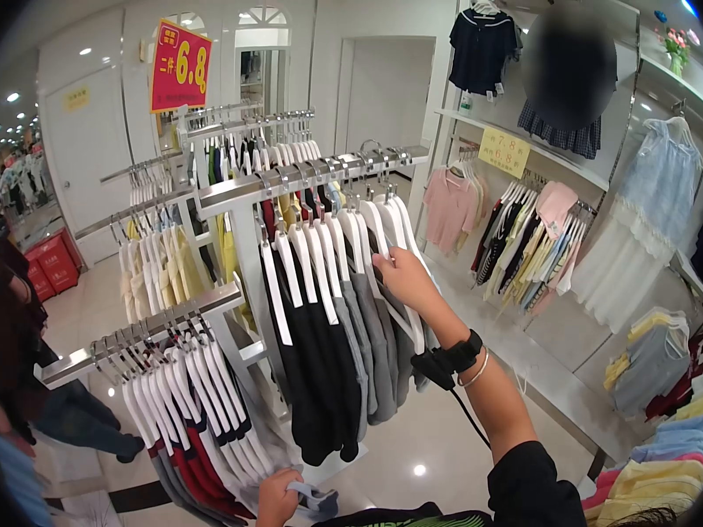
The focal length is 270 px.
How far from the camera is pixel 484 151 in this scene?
4.379 feet

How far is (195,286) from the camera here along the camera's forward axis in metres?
0.724

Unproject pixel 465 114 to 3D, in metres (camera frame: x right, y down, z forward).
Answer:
(0.792, -1.036, 1.570)

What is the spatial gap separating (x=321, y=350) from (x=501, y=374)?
0.770 ft

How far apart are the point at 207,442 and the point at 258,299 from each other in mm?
265

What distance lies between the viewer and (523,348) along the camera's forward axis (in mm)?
1618

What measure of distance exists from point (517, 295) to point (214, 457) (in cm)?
166.1

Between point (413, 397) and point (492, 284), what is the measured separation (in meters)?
0.860

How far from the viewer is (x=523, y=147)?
111.8cm

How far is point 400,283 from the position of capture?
13.44 inches

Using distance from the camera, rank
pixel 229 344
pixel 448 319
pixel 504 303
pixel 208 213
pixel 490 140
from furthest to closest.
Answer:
1. pixel 504 303
2. pixel 490 140
3. pixel 229 344
4. pixel 448 319
5. pixel 208 213

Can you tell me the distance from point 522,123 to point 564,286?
0.839m

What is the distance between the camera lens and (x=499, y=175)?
5.330 ft

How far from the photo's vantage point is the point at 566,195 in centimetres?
101.4

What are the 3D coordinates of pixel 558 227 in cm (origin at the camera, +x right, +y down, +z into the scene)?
(103.9, -17.7, 107.0)

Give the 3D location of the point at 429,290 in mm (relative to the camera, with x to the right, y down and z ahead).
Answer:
(97, 34, 329)

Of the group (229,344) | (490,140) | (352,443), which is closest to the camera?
(352,443)

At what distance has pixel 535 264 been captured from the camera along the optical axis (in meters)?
1.192

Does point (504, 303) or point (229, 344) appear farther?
point (504, 303)

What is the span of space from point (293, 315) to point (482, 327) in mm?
1895

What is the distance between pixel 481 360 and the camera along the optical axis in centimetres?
29.7

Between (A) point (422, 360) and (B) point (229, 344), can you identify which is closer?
(A) point (422, 360)
